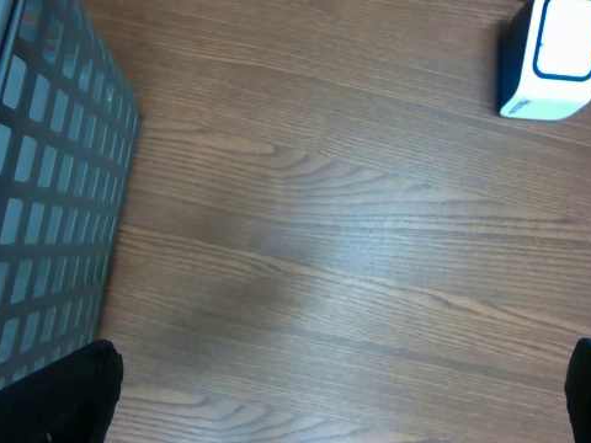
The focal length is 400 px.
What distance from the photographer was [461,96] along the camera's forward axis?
0.463 metres

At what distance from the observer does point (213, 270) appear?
0.448m

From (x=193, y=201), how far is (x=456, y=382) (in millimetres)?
360

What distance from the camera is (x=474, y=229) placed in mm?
452

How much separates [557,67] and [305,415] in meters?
0.462

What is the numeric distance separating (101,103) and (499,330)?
461 mm

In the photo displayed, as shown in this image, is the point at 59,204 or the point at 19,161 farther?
the point at 59,204

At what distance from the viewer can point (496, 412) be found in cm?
43.9

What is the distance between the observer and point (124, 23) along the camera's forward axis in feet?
1.530

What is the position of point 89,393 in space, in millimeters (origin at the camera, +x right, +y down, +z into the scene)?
(-40, 34, 82)

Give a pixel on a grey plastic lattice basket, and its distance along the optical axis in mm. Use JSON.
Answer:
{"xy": [22, 185], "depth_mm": 243}

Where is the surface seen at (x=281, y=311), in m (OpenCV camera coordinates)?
(-0.015, 0.100, 0.446)

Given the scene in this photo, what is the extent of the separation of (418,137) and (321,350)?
0.268m

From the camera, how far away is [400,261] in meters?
0.449

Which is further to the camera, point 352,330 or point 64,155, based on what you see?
point 352,330

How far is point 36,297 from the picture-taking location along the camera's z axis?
0.285m

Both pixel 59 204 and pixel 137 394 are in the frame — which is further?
pixel 137 394

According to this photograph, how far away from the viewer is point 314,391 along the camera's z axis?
44.1 centimetres
